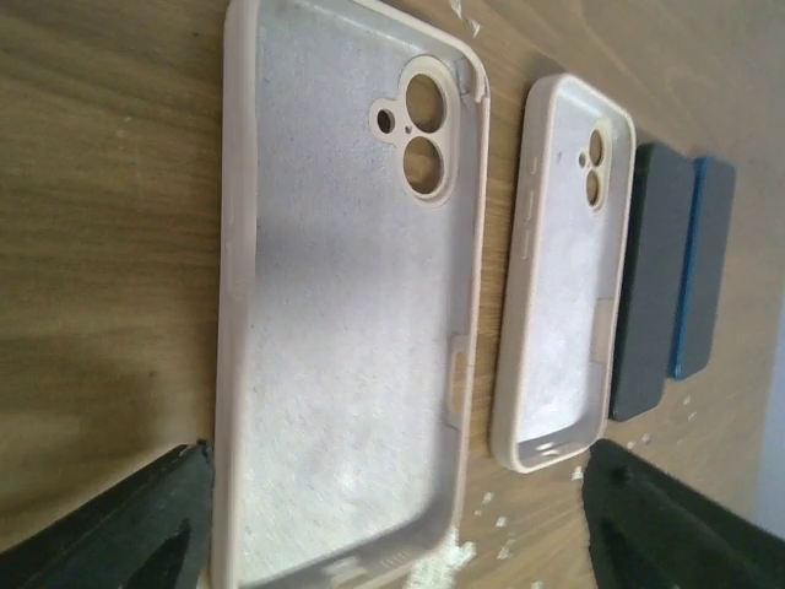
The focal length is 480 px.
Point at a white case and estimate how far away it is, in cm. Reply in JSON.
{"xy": [568, 242], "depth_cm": 20.2}
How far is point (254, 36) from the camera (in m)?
0.099
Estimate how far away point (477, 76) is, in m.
0.148
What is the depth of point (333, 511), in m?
0.133
